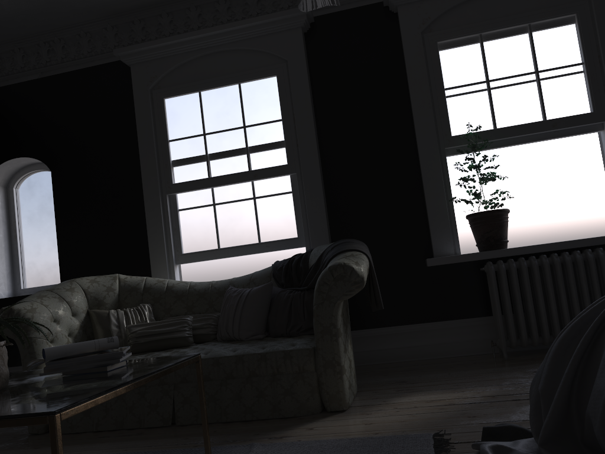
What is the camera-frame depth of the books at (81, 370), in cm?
239.0
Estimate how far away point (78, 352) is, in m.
2.337
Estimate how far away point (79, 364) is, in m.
2.389
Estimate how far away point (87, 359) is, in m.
2.379
